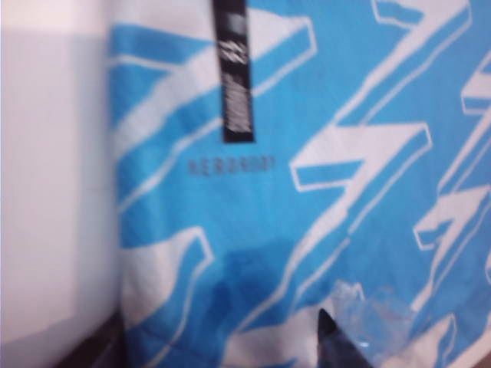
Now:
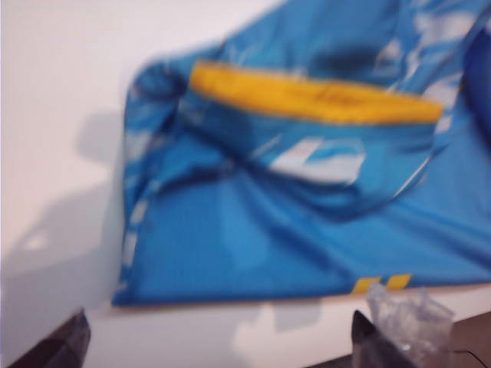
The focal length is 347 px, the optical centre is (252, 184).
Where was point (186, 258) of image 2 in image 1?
out of view
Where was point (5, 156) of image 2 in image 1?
out of view
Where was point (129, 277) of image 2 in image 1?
out of view
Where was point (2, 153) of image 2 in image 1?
out of view
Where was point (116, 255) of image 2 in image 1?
out of view
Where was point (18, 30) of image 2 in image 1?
out of view
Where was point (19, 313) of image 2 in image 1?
out of view
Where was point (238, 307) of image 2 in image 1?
out of view
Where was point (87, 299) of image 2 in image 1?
out of view
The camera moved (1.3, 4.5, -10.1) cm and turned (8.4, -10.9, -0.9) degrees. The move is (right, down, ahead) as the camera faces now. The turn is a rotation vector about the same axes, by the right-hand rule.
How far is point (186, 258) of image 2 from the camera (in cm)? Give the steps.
In image 1: out of view, so can't triangulate
Depth ≈ 18.9 cm
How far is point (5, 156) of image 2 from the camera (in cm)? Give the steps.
In image 1: out of view, so can't triangulate
Depth ≈ 16.5 cm
